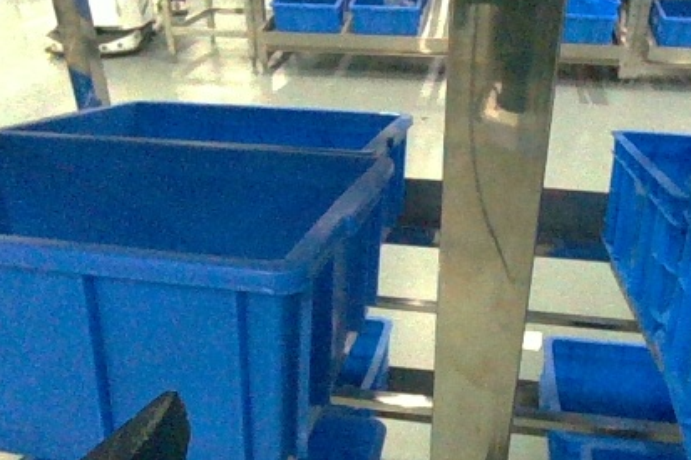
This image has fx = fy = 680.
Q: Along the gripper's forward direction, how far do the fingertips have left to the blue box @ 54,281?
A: 10.8 inches
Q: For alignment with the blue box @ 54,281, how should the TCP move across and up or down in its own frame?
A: 8.9 inches to the left, then 6.3 inches down
